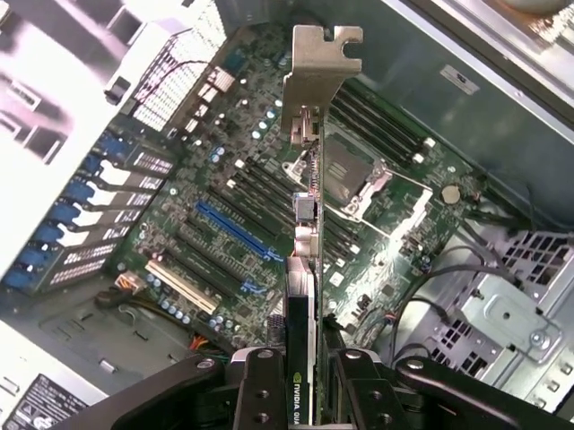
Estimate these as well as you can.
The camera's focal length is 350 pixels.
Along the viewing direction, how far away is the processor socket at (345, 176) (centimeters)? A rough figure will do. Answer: Roughly 38 cm.
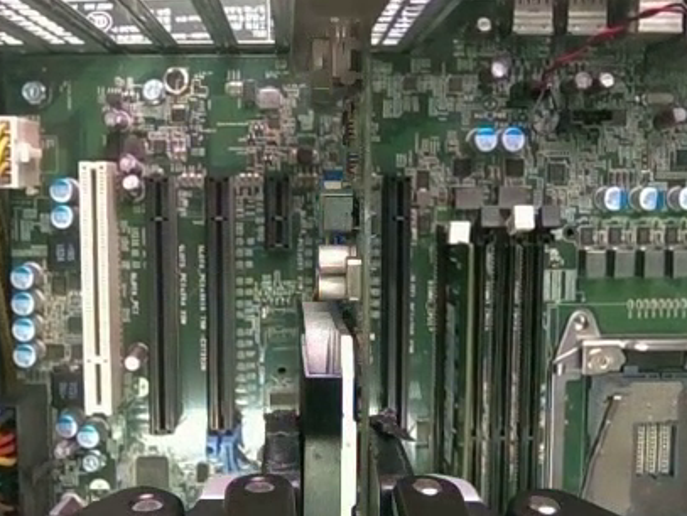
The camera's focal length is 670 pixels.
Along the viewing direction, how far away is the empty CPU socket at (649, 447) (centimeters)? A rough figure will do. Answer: Roughly 25 cm.
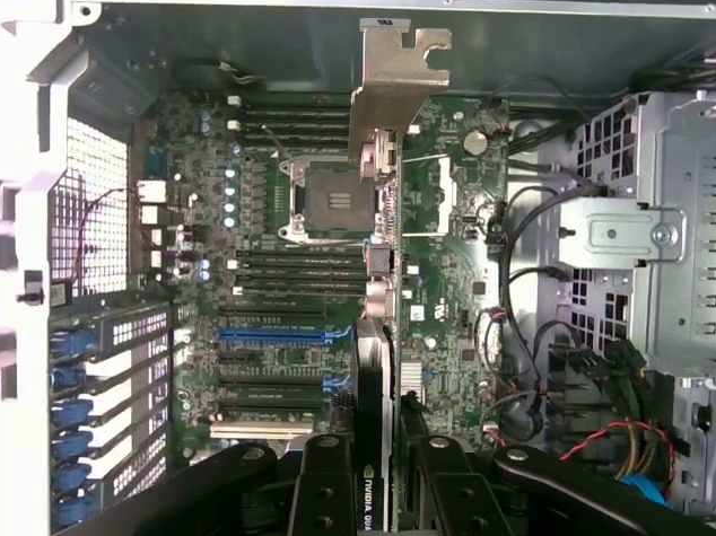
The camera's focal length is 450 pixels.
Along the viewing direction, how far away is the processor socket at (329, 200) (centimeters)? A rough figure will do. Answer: Roughly 38 cm.
